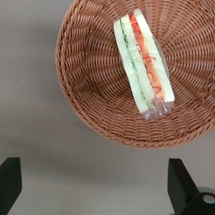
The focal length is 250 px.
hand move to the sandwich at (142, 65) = right 0.049 metres, up 0.045 metres and forward 0.171 metres
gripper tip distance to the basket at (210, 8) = 0.307 metres
